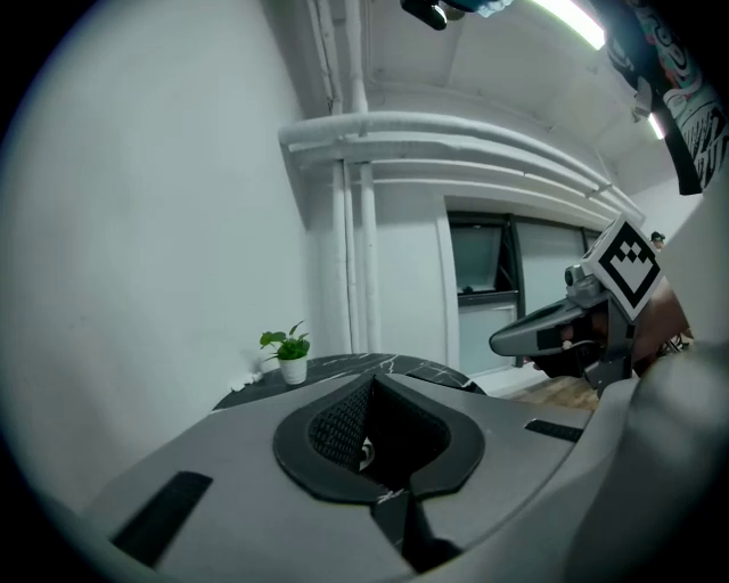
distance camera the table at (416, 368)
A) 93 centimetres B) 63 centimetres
B
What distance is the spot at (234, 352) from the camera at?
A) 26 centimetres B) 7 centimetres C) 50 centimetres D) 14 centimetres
C
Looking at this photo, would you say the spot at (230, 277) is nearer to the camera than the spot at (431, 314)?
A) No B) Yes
B
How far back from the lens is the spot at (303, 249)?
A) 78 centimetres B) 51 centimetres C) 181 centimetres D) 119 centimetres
D
